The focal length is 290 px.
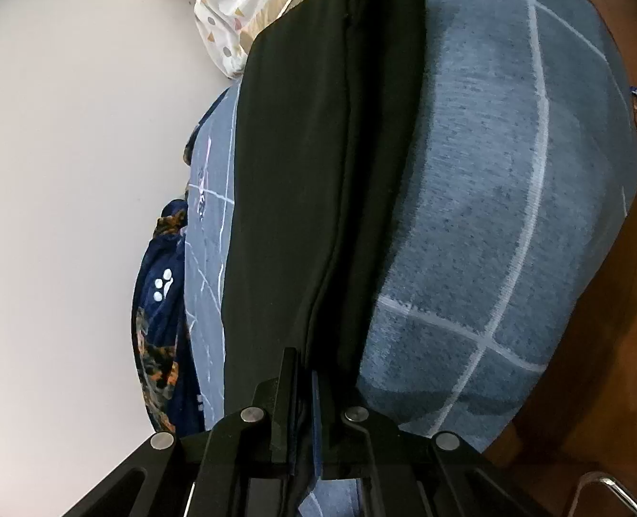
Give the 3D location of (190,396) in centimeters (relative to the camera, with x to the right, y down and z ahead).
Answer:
(-29.4, 31.1, 57.3)

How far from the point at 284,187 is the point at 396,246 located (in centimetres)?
6.1

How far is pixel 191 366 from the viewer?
575 millimetres

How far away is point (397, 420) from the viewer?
0.092m

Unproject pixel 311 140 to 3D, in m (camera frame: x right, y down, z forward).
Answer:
(-0.002, -0.045, 0.106)

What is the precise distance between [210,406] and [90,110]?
717 millimetres

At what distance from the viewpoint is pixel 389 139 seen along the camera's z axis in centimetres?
8.4

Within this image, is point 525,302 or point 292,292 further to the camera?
point 292,292

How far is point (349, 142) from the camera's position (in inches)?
3.50

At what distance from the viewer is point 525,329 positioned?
65mm

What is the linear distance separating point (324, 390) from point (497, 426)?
63 millimetres

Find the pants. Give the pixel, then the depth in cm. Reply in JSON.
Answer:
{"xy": [299, 172], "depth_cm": 11.5}

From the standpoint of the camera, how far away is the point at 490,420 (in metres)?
0.074

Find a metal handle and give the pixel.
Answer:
(619, 515)

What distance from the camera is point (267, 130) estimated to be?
136 millimetres

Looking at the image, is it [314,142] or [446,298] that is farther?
[314,142]

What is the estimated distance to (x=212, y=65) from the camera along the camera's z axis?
594mm

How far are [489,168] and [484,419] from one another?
77 millimetres

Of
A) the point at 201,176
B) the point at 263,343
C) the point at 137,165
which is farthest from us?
the point at 137,165
